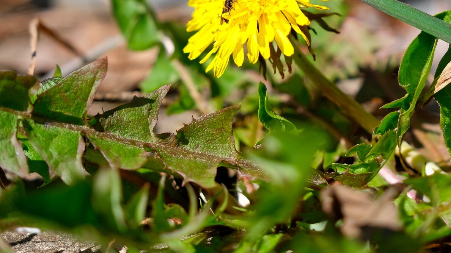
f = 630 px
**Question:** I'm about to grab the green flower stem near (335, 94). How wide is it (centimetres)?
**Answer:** 0.3 centimetres

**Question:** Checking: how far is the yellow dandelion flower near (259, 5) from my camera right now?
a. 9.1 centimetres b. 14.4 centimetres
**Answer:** b. 14.4 centimetres

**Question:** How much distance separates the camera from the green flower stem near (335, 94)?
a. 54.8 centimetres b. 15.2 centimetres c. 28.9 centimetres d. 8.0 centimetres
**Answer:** b. 15.2 centimetres

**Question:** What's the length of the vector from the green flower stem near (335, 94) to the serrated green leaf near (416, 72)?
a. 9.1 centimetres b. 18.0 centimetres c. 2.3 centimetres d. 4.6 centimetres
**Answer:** c. 2.3 centimetres

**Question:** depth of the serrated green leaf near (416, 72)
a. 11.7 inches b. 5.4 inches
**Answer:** b. 5.4 inches

